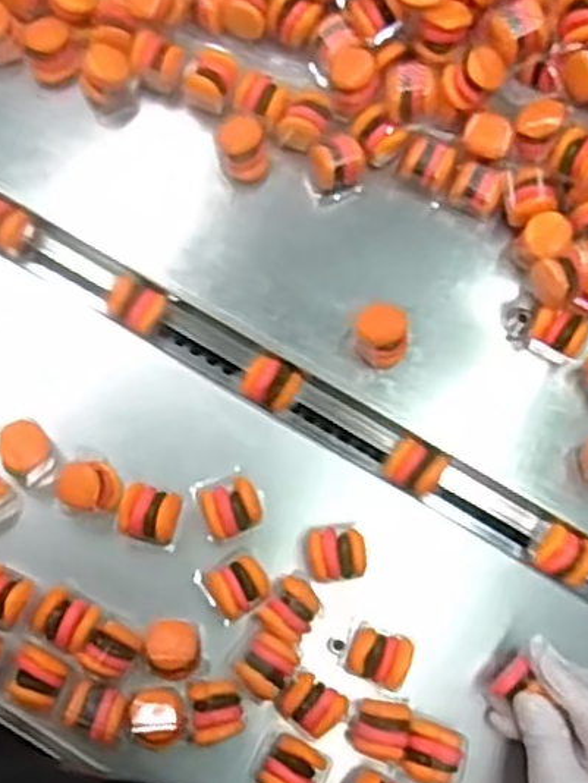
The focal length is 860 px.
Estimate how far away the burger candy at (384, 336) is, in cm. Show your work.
Edge pixels: (380, 302), (380, 370)
True span ≈ 4.1 cm
Span in pixels = 370 − 302 = 68 px
Distance from the camera = focal length × true span / span in pixels = 860 × 4.1 / 68 = 51.9 cm
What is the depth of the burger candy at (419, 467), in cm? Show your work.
Edge pixels: (388, 456), (439, 482)
True span ≈ 3.5 cm
Span in pixels = √((439 − 388)² + (482 − 456)²) = 57 px
Distance from the camera = focal length × true span / span in pixels = 860 × 3.5 / 57 = 52.8 cm
